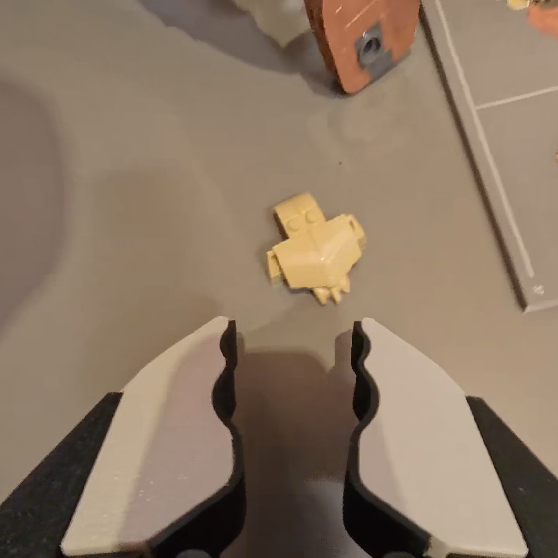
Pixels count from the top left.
Between the spot at (x=463, y=243) and the grey table at (x=130, y=185), the object deeper in the scene is the grey table at (x=130, y=185).
The 3D distance between the spot at (x=465, y=111) and the spot at (x=47, y=543) comes to 213 millimeters.
The 3D distance between the grey table at (x=130, y=185) and the spot at (x=425, y=87) comes to 147 millimeters.
Measured from the camera, the spot at (x=465, y=472) is 68 millimeters away.
The depth of the spot at (x=94, y=64) is 239 millimeters.
The camera is separated from the spot at (x=374, y=268) by 173 millimeters.
The depth of the spot at (x=465, y=111) is 191 millimeters.
